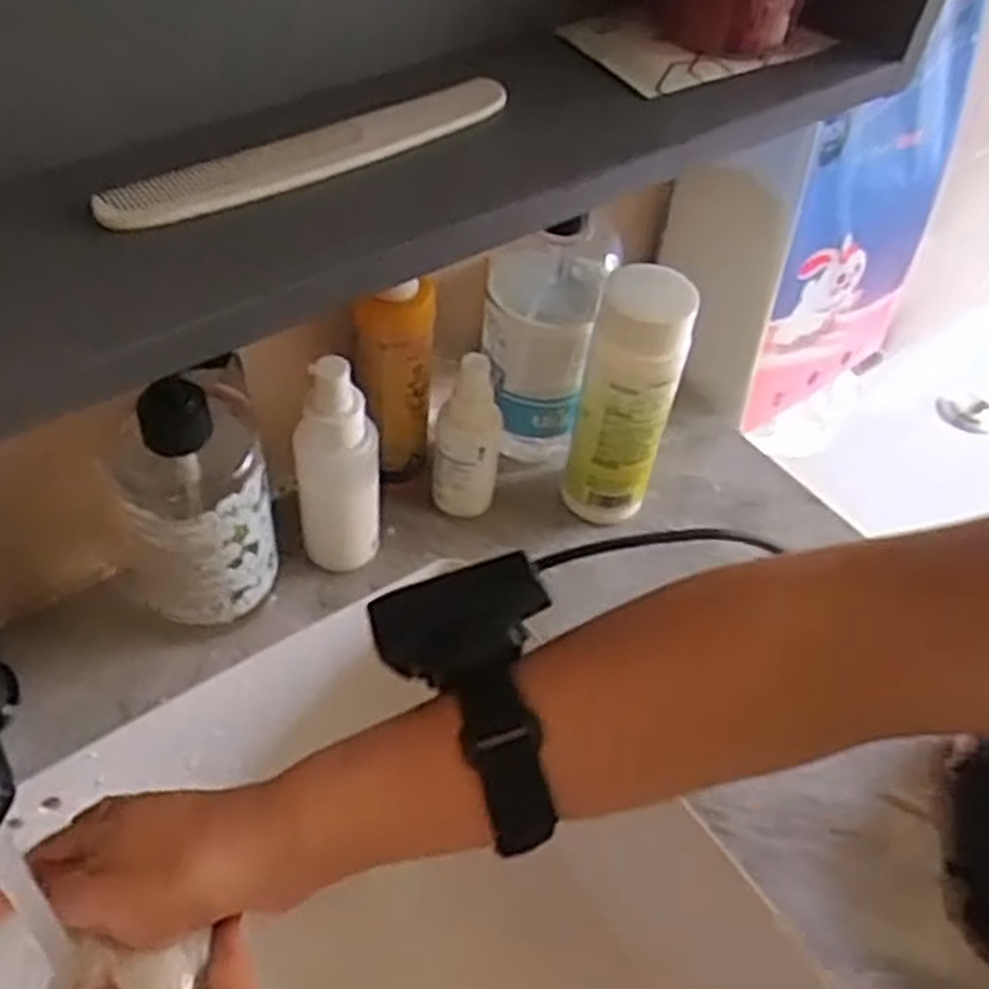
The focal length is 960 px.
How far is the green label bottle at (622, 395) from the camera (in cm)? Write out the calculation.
Edges: (662, 265), (591, 523)
Actual span ≈ 13.9 cm
Apparent span = √((662 - 591)² + (523 - 265)²) = 268 px
Depth = focal length × actual span / apparent span = 960 × 13.9 / 268 = 49.8 cm
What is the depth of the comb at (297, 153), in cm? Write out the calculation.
Edges: (97, 221), (507, 96)
Actual span ≈ 15.5 cm
Apparent span = √((507 - 97)² + (221 - 96)²) = 429 px
Depth = focal length × actual span / apparent span = 960 × 15.5 / 429 = 34.7 cm
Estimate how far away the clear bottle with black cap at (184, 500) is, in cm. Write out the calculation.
Edges: (167, 376), (223, 627)
Actual span ≈ 12.1 cm
Apparent span = √((223 - 167)² + (627 - 376)²) = 257 px
Depth = focal length × actual span / apparent span = 960 × 12.1 / 257 = 45.2 cm
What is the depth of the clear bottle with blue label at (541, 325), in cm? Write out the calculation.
Edges: (586, 215), (515, 462)
Actual span ≈ 14.2 cm
Apparent span = √((586 - 515)² + (462 - 215)²) = 257 px
Depth = focal length × actual span / apparent span = 960 × 14.2 / 257 = 53.0 cm
